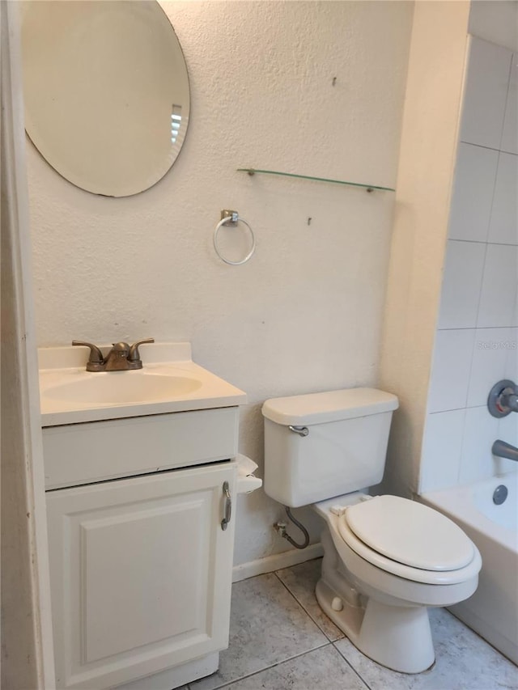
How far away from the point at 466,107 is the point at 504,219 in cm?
42

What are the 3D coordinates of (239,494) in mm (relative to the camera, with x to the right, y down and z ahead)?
(-70, 526, 1593)

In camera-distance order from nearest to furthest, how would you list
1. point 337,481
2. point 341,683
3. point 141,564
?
point 141,564 < point 341,683 < point 337,481

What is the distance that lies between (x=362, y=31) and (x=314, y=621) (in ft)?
6.54

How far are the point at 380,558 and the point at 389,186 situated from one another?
127 centimetres

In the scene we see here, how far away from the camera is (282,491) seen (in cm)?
151

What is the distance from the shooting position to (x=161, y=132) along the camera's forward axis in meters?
1.28

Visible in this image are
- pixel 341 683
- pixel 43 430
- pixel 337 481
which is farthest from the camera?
pixel 337 481

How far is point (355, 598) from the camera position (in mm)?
1542

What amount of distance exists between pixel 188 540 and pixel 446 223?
1285mm

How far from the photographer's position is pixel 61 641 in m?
1.02

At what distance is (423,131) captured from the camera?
1.60 metres

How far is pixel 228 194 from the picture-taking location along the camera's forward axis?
1416mm

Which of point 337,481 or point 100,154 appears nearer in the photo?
point 100,154

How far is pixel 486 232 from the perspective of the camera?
162 cm

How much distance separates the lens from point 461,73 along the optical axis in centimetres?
147

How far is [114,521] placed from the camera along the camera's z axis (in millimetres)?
1038

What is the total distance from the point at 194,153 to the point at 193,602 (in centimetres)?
125

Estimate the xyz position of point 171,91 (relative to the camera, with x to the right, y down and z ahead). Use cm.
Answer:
(-25, -71, 128)

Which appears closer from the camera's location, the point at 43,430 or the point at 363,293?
the point at 43,430

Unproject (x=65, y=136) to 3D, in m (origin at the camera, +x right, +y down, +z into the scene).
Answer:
(-0.50, -0.54, 1.18)

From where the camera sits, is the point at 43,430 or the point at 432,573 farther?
the point at 432,573

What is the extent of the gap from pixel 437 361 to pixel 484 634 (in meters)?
0.91
